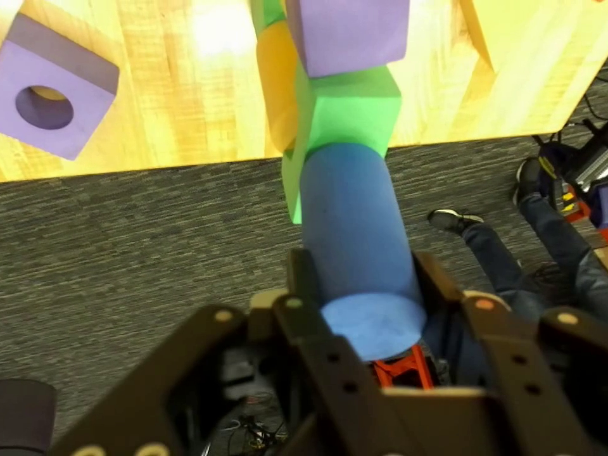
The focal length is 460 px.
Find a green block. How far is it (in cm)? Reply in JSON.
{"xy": [348, 102], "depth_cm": 18.2}
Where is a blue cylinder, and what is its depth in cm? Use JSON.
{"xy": [354, 233], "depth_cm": 15.9}
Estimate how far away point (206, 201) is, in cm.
212.4
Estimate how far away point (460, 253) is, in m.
2.749
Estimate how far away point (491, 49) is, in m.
0.353
